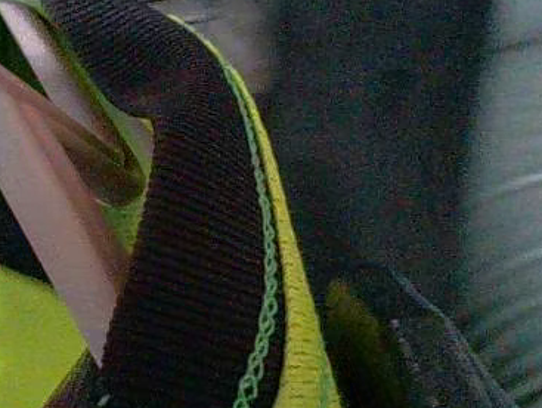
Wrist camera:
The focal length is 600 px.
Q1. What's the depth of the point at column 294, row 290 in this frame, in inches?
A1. roughly 2.6 inches

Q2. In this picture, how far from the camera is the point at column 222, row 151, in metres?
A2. roughly 0.071 metres

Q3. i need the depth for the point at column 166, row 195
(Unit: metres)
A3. roughly 0.064 metres

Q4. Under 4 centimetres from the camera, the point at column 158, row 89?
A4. nope

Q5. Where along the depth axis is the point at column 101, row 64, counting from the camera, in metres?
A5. roughly 0.089 metres

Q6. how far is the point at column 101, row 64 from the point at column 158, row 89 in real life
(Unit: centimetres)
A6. roughly 1.3 centimetres

